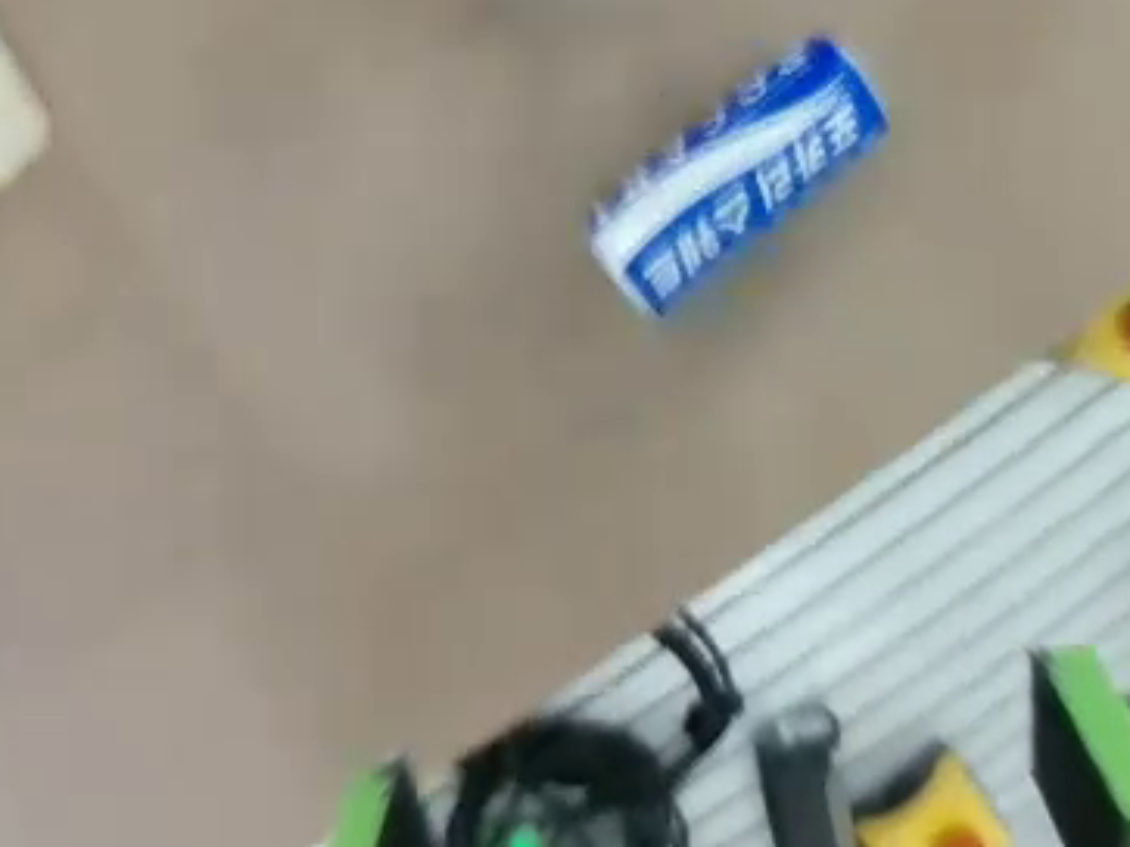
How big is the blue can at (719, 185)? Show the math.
Physical span ~ 13.5 cm
Edge pixels: (610, 274), (860, 73)
Apparent span = sqrt((860 - 610)**2 + (274 - 73)**2) = 321 px
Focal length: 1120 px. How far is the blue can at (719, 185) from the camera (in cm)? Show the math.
Depth = focal length * physical span / apparent span = 1120 * 13.5 / 321 = 47.1 cm
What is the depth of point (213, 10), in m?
0.439
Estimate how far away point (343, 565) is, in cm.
51.2
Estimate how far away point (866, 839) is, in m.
0.706
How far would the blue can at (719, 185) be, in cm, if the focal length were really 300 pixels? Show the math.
Depth = focal length * physical span / apparent span = 300 * 13.5 / 321 = 12.6 cm
